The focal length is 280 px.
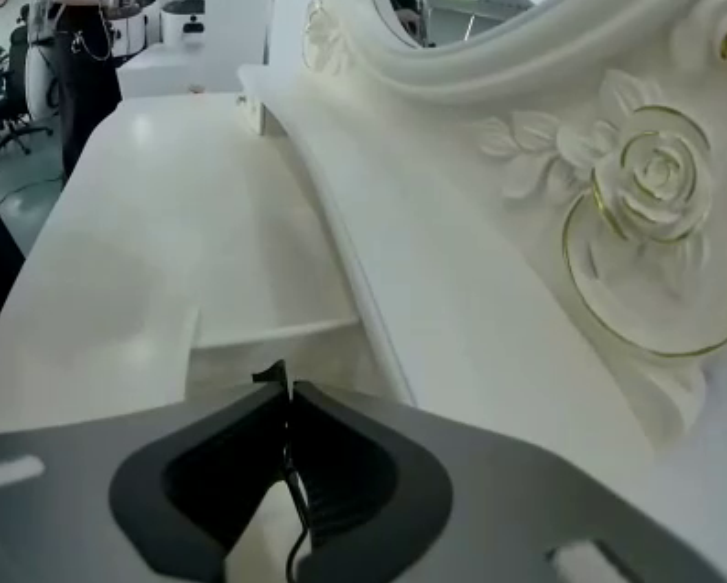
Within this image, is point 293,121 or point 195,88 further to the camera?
point 195,88

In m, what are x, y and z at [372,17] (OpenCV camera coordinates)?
(0.034, -0.355, 0.269)

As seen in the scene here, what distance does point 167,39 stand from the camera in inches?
47.49

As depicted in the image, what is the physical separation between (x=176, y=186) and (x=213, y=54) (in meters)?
0.979

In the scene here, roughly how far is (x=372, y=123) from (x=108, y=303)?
1.135 feet

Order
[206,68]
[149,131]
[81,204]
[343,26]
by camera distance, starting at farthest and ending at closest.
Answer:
[206,68] > [149,131] > [343,26] > [81,204]

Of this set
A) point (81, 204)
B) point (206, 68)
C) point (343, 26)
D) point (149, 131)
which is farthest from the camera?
point (206, 68)

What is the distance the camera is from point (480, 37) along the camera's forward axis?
0.165 meters

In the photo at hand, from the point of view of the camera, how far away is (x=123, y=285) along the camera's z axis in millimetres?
193

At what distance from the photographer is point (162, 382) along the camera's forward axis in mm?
165

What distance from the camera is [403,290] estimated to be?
167mm

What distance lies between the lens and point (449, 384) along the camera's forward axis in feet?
0.450

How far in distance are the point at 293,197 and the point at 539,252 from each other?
0.283m

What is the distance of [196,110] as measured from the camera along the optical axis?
1.479 feet

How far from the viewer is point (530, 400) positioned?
0.136m

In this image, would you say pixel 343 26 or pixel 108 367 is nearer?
pixel 108 367

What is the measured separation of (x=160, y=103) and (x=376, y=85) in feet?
1.813

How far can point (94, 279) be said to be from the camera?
0.601 feet

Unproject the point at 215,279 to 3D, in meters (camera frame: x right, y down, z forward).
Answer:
(-0.137, -0.009, 0.233)

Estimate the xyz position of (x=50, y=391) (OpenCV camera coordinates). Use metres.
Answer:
(-0.224, 0.087, 0.121)

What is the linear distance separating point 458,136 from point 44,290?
415 mm

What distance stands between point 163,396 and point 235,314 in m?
0.088
